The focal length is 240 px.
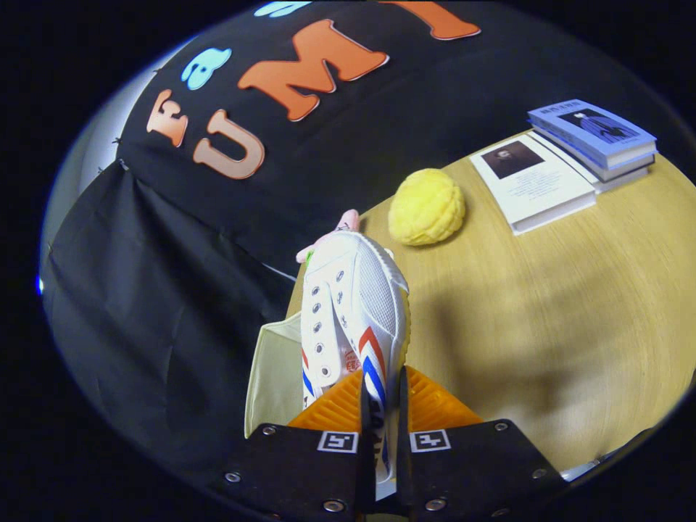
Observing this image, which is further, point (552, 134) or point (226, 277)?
point (226, 277)

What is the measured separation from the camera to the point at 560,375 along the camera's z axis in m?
0.163

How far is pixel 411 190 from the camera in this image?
0.429 metres

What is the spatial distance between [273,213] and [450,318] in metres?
0.951

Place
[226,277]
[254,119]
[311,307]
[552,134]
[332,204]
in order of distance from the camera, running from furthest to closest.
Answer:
1. [226,277]
2. [332,204]
3. [254,119]
4. [552,134]
5. [311,307]

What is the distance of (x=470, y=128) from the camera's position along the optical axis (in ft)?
1.680

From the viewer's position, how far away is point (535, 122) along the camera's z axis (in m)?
0.281

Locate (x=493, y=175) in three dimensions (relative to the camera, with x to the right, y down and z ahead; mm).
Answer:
(277, -201, 376)

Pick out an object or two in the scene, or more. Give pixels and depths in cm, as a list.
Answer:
- yellow bumpy ball (426, 206): 38.8 cm
- white shoe (353, 304): 14.4 cm
- wooden worktop (567, 304): 20.2 cm
- storage box (273, 378): 38.6 cm

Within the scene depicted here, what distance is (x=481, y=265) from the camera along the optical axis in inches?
13.46

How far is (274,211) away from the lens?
3.441ft

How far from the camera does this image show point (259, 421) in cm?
30.6

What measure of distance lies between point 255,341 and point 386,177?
102.5 centimetres

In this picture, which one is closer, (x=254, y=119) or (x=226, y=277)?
(x=254, y=119)

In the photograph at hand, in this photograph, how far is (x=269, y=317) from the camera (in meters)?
1.192

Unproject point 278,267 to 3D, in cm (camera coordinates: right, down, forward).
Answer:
(-41.1, 3.8, 136.6)

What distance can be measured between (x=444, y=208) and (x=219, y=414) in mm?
1165

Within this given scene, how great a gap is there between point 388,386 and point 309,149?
819 millimetres
